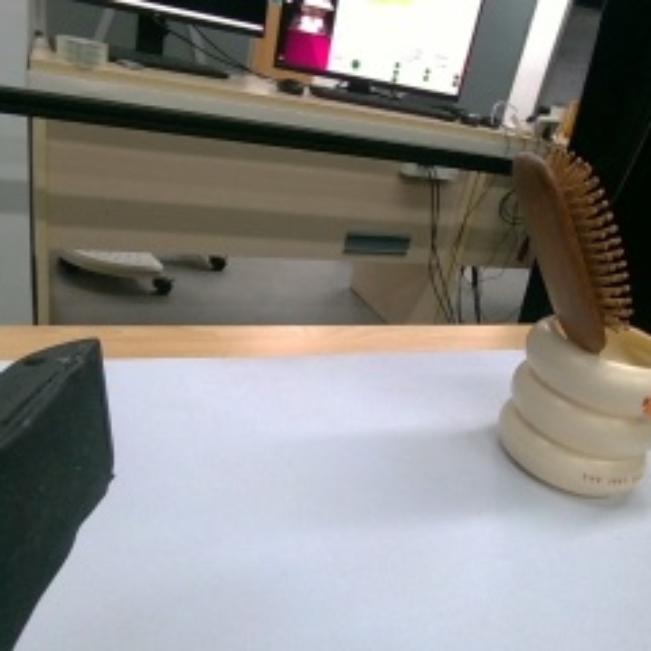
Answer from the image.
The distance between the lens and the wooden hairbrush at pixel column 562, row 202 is 32.1 cm.
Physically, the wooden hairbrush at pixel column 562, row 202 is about 11.7 cm in length.
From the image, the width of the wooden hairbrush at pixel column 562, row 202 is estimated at 4.6 cm.
